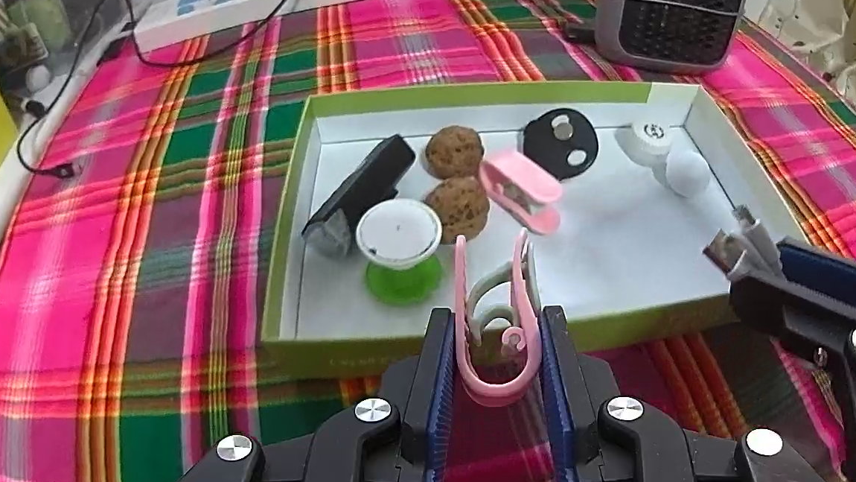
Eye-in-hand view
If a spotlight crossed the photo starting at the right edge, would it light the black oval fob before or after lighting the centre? before
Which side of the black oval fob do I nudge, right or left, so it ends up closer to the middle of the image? right
